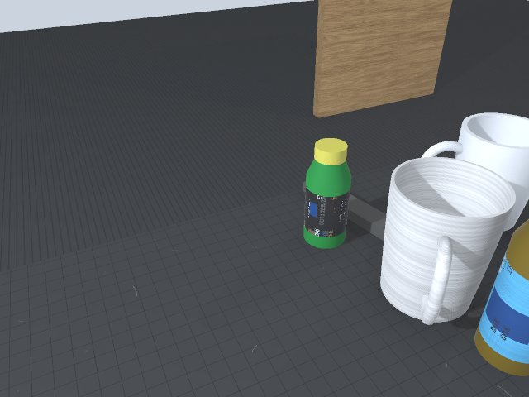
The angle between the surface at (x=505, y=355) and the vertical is 1°.
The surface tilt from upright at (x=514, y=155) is 1°.
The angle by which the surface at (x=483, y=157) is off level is 88°.
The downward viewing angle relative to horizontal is 34°.
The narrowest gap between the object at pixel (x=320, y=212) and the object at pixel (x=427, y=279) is 5 cm.
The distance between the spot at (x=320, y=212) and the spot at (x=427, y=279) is 12 cm.
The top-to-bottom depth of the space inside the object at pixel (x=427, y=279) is 11 cm.
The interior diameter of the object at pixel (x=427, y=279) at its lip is 8 cm.
